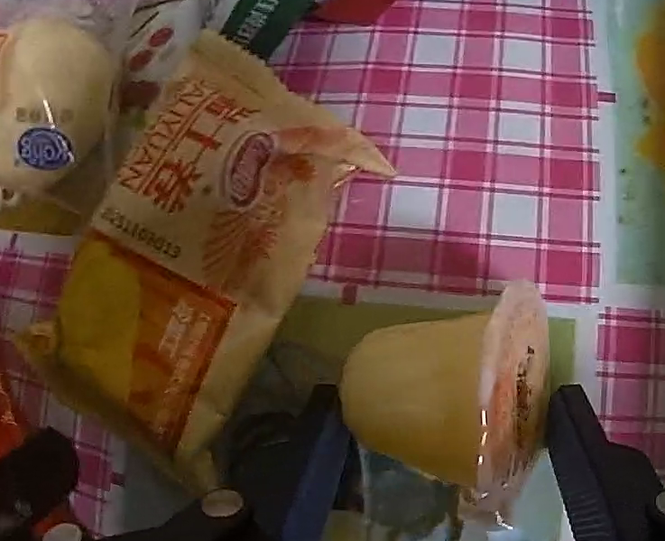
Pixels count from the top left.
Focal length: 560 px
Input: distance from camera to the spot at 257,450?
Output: 135 mm
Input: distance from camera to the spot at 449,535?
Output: 119 mm
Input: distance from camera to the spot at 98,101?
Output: 148 mm
